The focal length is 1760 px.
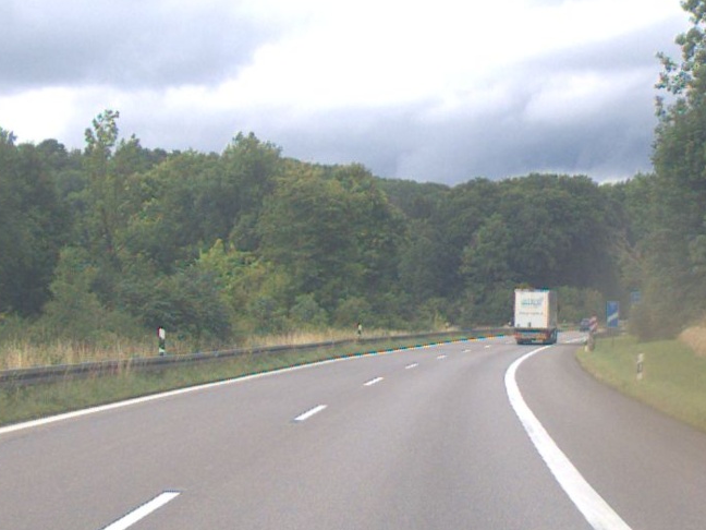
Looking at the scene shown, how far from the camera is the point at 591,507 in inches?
603

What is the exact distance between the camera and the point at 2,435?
78.5 ft

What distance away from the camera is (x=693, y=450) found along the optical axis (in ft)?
73.6

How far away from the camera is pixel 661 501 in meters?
15.9

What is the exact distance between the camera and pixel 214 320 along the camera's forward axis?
63093mm

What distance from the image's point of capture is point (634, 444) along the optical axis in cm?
2367

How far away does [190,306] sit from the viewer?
59.8 m

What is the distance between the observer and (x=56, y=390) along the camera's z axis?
31.7 metres
